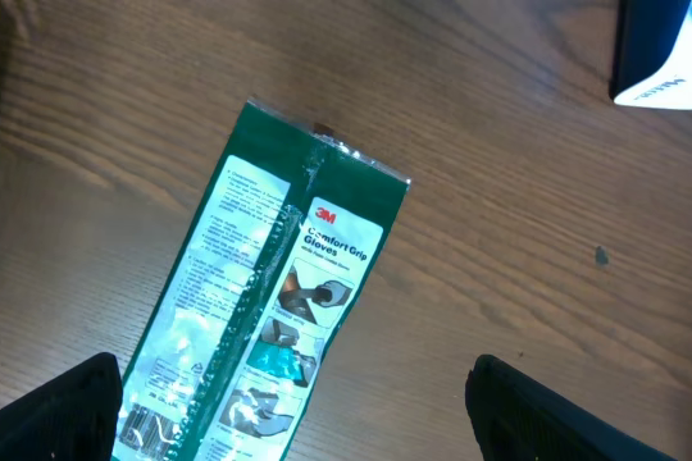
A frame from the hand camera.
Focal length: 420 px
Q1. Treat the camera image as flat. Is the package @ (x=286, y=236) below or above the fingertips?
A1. above

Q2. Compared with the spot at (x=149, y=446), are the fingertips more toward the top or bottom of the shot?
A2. top

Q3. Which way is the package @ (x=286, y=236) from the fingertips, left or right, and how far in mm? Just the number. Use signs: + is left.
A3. 4

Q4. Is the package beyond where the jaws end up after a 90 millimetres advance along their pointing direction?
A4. yes

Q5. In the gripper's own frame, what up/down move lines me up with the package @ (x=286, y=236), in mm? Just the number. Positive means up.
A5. -66

